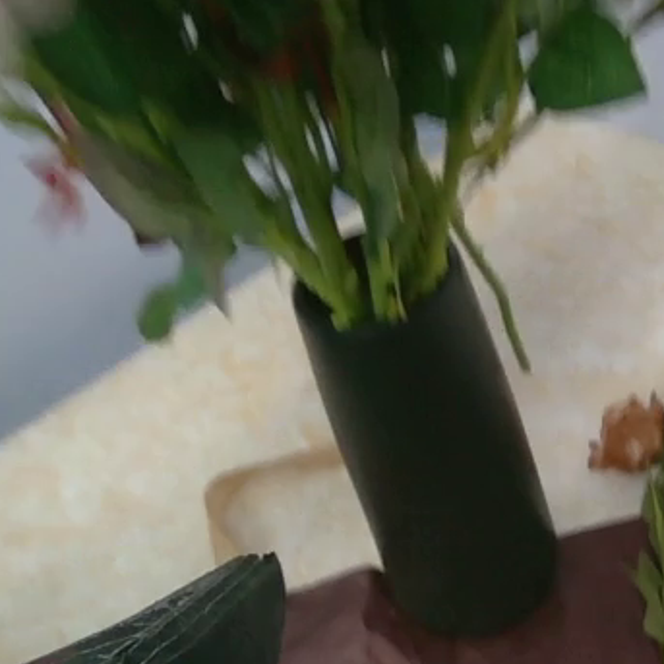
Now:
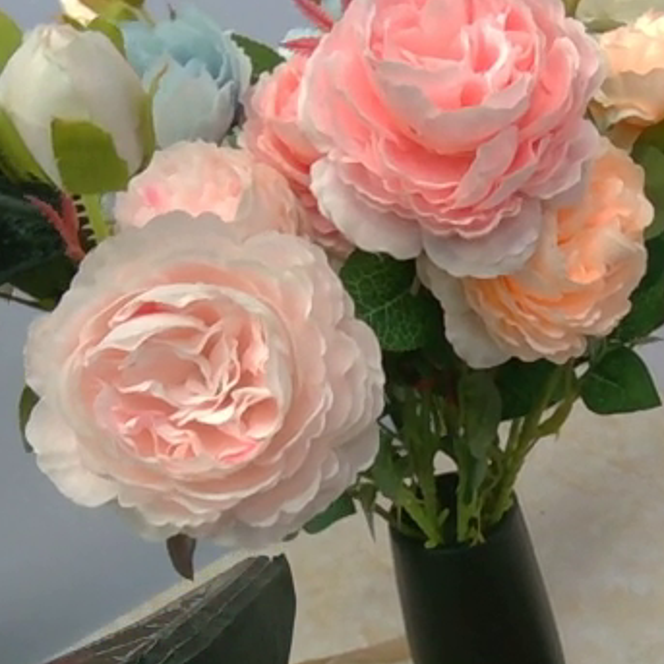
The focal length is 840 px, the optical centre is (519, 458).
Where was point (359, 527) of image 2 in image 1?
[288, 314]
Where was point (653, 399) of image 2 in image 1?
[631, 88]
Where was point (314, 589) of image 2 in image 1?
[243, 385]
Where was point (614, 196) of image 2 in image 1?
out of view
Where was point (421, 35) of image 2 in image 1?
out of view
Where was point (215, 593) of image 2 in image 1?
on the gripper
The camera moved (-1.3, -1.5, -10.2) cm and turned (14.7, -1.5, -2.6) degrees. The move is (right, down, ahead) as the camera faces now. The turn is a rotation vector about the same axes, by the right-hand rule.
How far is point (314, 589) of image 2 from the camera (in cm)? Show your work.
Match in image 1: (243, 385)
Lens distortion: small
Corrected for the turn = (243, 385) rotated by (-14.7, 1.5, 2.6) degrees = (264, 590)
Parallax in x = 264 - 314 = -50 px
Pixels from centre = 264 - 519 = -255 px
Depth = (focal length · move right - pixels from centre · move ahead) / parallax = (840 · (-1.3) - (-255) · (-10.2)) / (-50) = (-1092 - 2601) / (-50) = -3693 / (-50) = 73.9 cm
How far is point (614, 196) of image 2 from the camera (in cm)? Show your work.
Match in image 1: out of view, so can't triangulate
Estimated depth ≈ 24.1 cm
